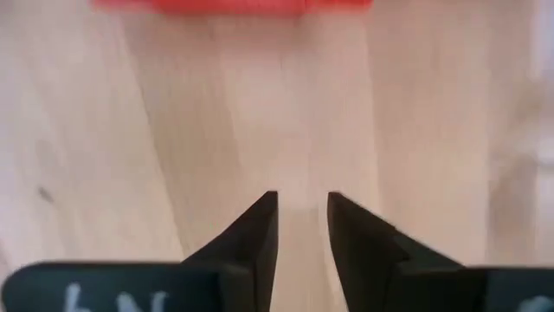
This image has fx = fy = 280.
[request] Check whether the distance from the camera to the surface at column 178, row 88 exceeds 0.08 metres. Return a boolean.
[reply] true
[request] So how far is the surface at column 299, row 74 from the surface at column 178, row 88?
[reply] 0.073 metres
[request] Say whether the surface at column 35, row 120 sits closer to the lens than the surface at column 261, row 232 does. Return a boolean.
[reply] false
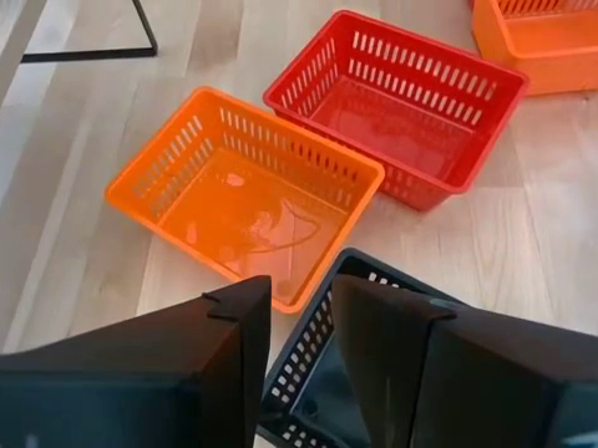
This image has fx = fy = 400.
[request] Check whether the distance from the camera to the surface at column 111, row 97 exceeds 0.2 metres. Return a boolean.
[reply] true
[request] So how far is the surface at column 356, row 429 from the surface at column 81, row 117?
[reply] 0.342 metres
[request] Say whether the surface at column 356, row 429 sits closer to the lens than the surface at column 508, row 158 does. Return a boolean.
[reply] true
